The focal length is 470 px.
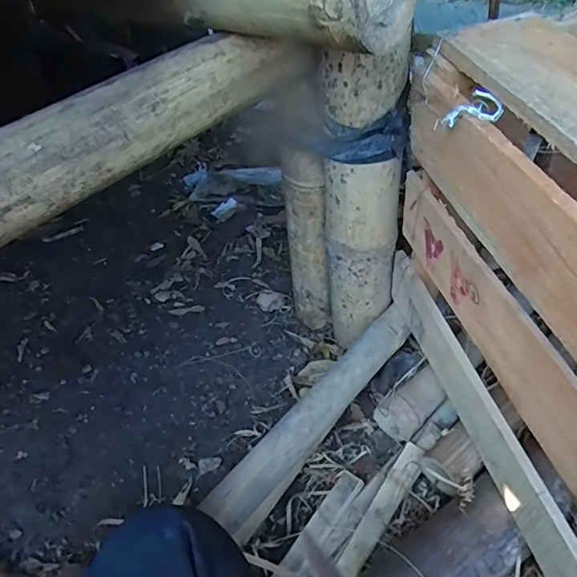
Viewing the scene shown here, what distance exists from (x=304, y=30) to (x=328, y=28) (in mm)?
25

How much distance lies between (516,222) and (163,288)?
2.167 ft

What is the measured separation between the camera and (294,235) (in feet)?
2.082

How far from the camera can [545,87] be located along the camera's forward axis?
30.0cm

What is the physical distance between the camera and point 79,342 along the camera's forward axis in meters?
0.762

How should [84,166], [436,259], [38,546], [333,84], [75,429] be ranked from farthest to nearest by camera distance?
1. [75,429]
2. [38,546]
3. [436,259]
4. [333,84]
5. [84,166]

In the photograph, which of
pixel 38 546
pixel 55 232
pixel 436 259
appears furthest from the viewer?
pixel 55 232

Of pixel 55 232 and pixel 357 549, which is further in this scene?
pixel 55 232

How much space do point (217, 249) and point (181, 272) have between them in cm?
8.6

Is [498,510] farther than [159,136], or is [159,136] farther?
[498,510]

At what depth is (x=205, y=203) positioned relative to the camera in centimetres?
103.7

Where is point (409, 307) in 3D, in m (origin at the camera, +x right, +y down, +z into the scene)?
(0.151, 0.023, 0.584)

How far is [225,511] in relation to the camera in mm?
481

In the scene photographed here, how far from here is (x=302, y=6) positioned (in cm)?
30.4

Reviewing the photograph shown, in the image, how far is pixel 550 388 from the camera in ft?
1.107

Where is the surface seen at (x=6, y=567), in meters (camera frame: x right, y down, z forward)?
(-0.331, 0.327, 0.548)

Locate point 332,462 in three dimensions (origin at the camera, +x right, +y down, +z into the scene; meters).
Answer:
(0.055, 0.214, 0.576)

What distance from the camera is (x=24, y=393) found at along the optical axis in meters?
0.692

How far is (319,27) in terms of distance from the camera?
1.004 ft

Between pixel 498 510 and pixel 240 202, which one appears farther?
pixel 240 202

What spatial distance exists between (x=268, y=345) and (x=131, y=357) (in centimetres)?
21.5

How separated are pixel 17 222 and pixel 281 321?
483mm

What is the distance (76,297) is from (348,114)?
0.618m
